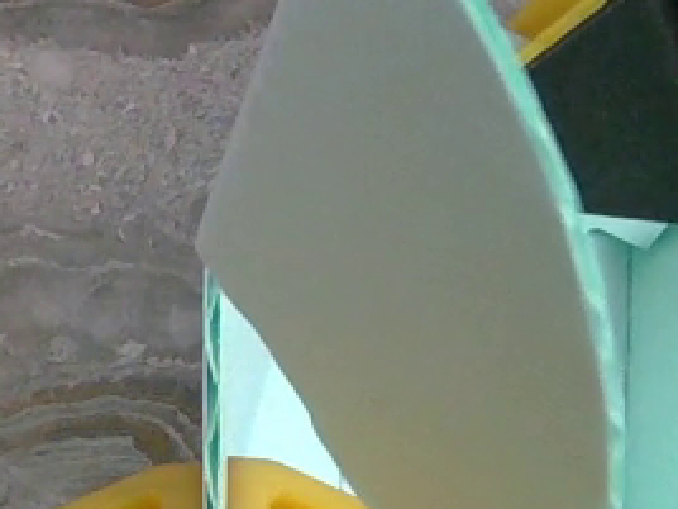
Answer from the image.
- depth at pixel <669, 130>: 8.6 in.
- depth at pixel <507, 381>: 2.4 in.
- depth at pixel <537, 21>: 10.7 in.
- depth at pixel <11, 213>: 8.6 in.
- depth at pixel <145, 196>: 9.3 in.
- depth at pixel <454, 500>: 2.6 in.
